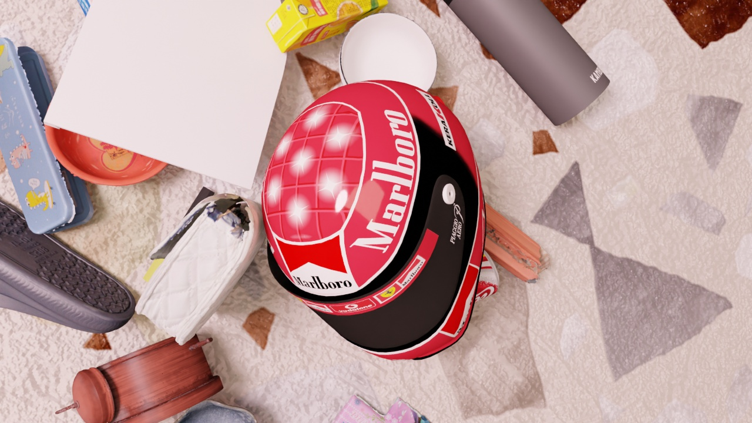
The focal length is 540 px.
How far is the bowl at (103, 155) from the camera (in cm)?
58.6
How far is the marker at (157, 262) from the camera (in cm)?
61.3
